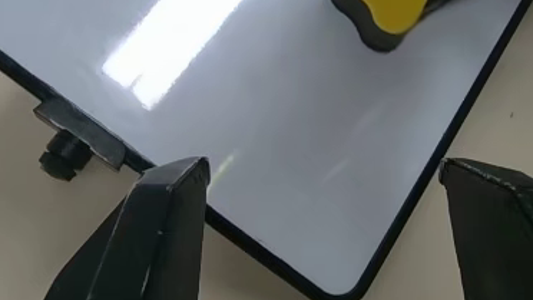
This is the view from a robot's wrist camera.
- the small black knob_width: 0.5in
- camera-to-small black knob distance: 6.6in
